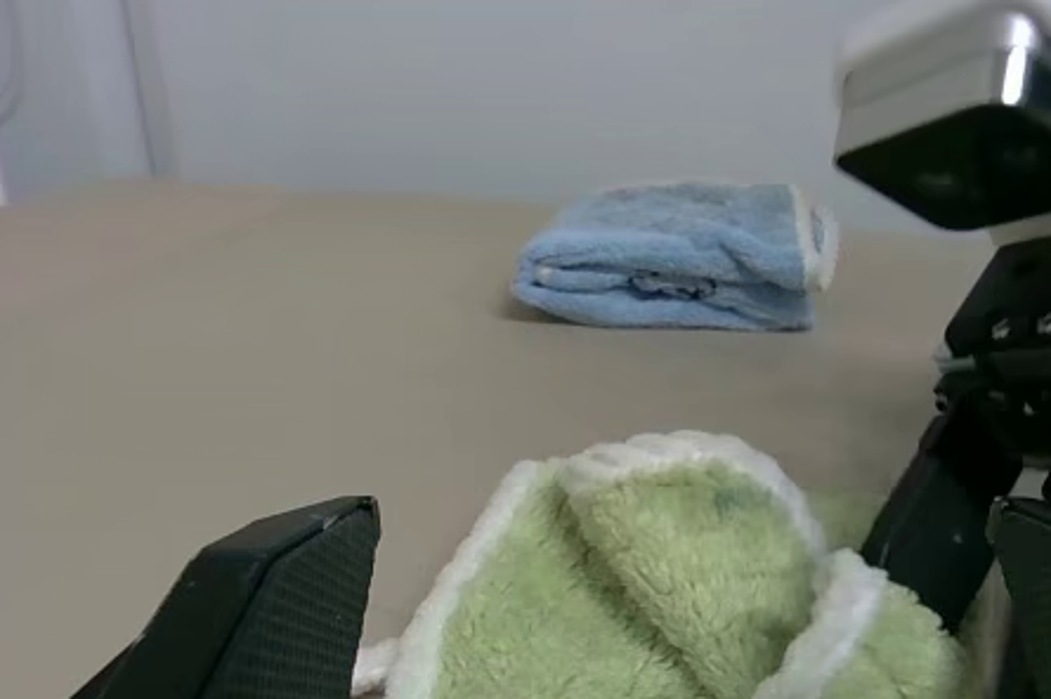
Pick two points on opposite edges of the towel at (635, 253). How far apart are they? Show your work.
Physical span: about 15.1 cm
Edges: (524, 251), (835, 258)
Span in pixels = sqrt((835 - 524)^2 + (258 - 251)^2) = 311 px
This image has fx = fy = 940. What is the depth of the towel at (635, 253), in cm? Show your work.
Distance = focal length * physical span / span in pixels = 940 * 15.1 / 311 = 45.6 cm
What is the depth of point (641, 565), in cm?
20.7
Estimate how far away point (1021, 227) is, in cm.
19.7
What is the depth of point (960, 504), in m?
0.197
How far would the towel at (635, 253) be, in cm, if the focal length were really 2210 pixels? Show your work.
Distance = focal length * physical span / span in pixels = 2210 * 15.1 / 311 = 107.3 cm
